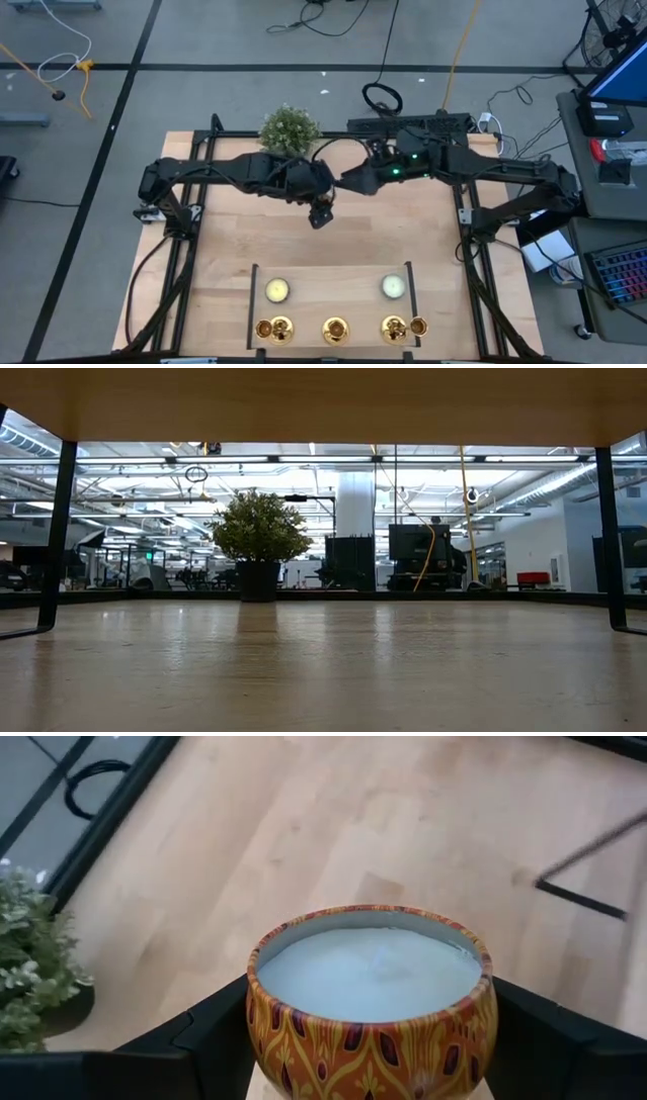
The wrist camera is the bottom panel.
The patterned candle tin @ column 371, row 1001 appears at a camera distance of 7.6 centimeters.
